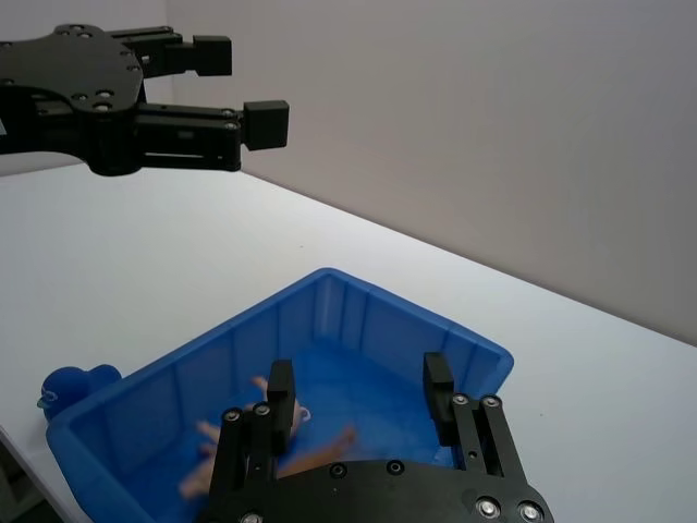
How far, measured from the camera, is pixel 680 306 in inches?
18.14

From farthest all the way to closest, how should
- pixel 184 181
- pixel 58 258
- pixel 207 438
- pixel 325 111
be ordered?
pixel 184 181
pixel 325 111
pixel 58 258
pixel 207 438

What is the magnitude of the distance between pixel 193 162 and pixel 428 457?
0.852 ft

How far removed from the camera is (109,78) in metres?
0.159

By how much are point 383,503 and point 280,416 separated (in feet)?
0.170

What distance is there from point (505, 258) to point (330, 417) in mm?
341

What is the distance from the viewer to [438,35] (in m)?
0.504

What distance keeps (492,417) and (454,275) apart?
404 millimetres

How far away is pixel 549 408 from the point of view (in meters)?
0.364

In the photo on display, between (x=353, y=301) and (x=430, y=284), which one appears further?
(x=430, y=284)

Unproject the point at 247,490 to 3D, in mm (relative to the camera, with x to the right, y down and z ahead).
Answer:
(-25, 57, 106)

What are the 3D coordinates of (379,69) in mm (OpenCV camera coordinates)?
(43, -253, 561)

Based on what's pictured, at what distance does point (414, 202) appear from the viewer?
23.92 inches

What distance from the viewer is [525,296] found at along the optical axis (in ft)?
1.659

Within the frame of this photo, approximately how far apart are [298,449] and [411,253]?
0.328 metres

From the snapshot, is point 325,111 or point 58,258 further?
point 325,111

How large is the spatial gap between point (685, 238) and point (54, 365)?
60.7 centimetres

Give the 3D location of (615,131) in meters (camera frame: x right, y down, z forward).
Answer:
(0.277, -0.135, 0.438)

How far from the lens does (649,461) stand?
32.7cm

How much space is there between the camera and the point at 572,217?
493mm

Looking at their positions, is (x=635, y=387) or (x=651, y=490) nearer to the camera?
(x=651, y=490)

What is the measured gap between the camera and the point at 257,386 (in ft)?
1.126

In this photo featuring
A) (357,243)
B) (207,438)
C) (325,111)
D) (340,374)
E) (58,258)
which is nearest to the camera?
(207,438)
